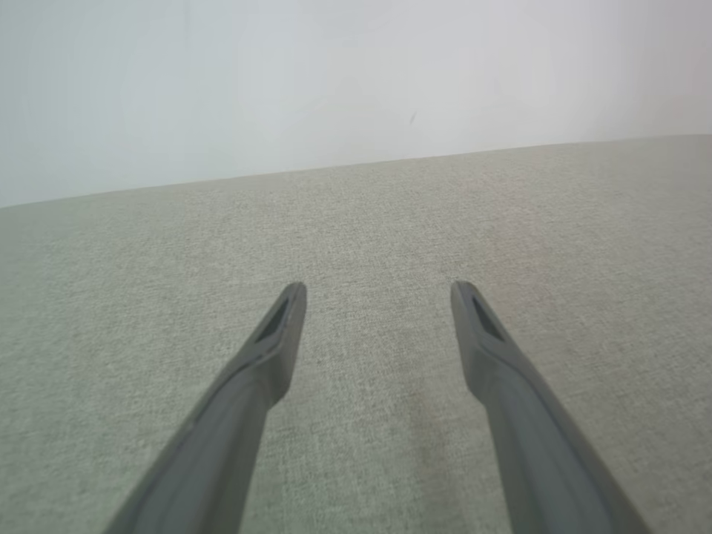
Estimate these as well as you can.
Input: Tell me how far it is between point x=136, y=135 and point x=576, y=384. In m, please. A rough figure will do.
Output: 0.55
Input: How far away does point x=584, y=403 sit from the point where this was shot in m? A rough figure will do.
Output: 0.14
Input: Is point x=642, y=466 less than 0.27 m out from the lens? Yes or no?
Output: yes
